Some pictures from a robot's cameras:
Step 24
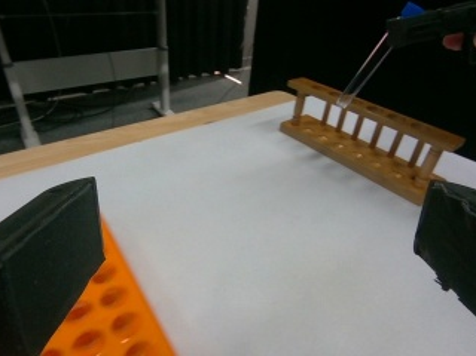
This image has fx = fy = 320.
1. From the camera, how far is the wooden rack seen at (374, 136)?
About 48.0 centimeters
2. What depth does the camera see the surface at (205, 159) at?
About 44.9 centimeters
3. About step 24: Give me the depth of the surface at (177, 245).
About 31.4 centimeters
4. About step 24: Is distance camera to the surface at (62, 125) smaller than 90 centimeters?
No
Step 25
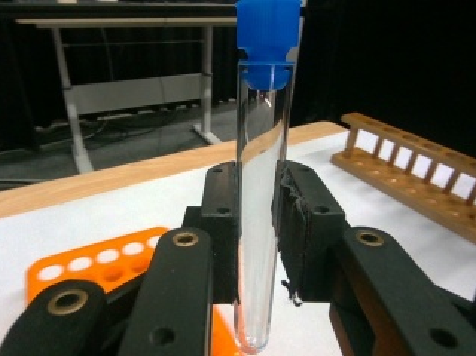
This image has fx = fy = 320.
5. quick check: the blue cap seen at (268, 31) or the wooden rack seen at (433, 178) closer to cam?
The blue cap
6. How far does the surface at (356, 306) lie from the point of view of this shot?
About 6.8 centimeters
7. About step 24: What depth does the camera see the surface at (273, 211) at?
About 37.0 centimeters
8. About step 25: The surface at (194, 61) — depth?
About 223.1 centimeters
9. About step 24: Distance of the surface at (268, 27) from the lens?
About 145.5 centimeters
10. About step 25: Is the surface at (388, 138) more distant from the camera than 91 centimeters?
No
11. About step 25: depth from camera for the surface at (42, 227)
About 36.7 centimeters
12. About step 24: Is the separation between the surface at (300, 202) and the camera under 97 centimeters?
Yes
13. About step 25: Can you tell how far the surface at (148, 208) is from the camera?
About 41.2 centimeters
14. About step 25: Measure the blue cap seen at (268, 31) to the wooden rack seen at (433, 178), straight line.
About 55.1 centimeters
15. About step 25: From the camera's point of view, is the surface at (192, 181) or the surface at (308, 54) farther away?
The surface at (308, 54)
